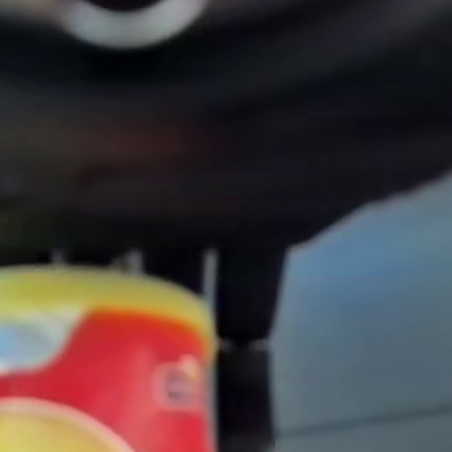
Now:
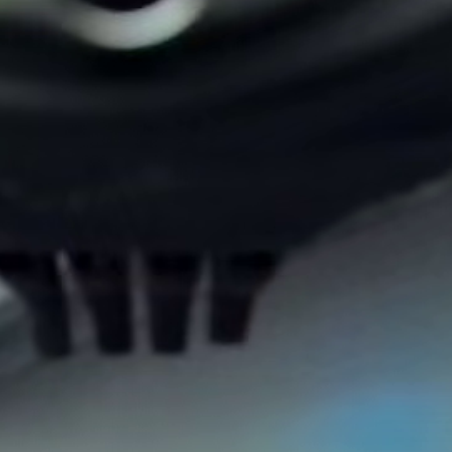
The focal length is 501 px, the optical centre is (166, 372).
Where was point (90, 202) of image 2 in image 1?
on the gripper
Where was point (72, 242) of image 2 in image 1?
on the gripper
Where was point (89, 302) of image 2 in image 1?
moved
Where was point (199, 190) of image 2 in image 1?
on the gripper
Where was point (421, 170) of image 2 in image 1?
on the gripper
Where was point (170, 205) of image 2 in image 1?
on the gripper
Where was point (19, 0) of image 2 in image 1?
on the gripper
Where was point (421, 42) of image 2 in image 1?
on the gripper
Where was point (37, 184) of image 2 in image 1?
on the gripper
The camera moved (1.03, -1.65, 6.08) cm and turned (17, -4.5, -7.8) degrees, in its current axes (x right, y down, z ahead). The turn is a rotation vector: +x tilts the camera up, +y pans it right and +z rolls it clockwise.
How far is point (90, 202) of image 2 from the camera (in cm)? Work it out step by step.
In image 1: it moves with the camera, so can't triangulate
Depth ≈ 6.7 cm
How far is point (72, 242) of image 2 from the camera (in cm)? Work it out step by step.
In image 1: it moves with the camera, so can't triangulate
Depth ≈ 7.5 cm
